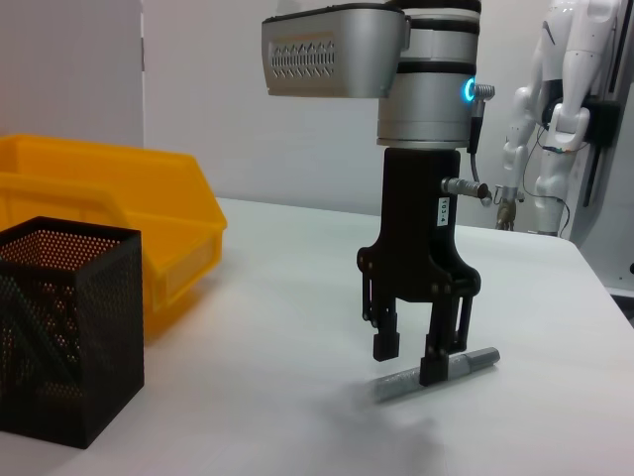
The spot at (116, 138) or the spot at (407, 72), which one's closer? -> Closer: the spot at (407, 72)
Can you see whether the knife seen at (466, 362) or the pen holder seen at (62, 338) is farther from the camera? -> The knife sits farther back.
The spot at (302, 73) or the spot at (80, 33): which one is nearer the camera? -> The spot at (302, 73) is closer to the camera.
Depth reading at the spot at (494, 46)? [centimeters] -> Roughly 236.4 centimeters.
In terms of depth, which comes first from the camera: the spot at (307, 400) or the spot at (417, 297)? -> Going with the spot at (417, 297).
